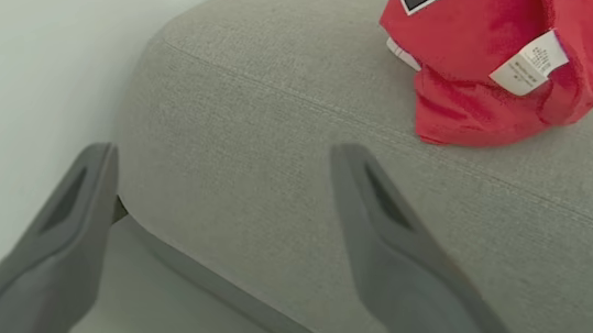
* **camera range to point x=584, y=7:** 35 cm
* **Distance (point x=189, y=42, point x=51, y=48):** 14 cm
* **depth excess of point x=140, y=230 over point x=257, y=277:** 20 cm
* **additional distance point x=189, y=42 beyond point x=512, y=293:** 9 cm
* **camera-to-point x=374, y=80 distance:** 45 cm
* **estimated depth of point x=51, y=48:** 51 cm
